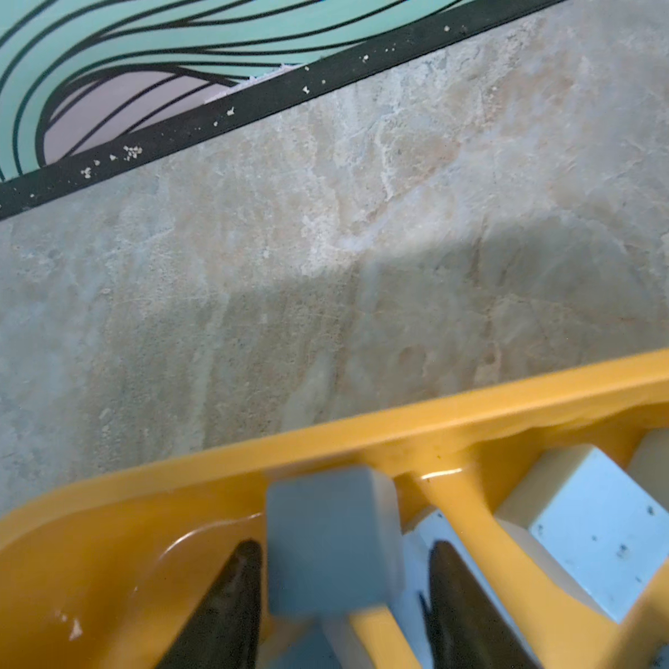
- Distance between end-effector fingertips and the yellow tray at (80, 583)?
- 7.7 cm in a straight line.
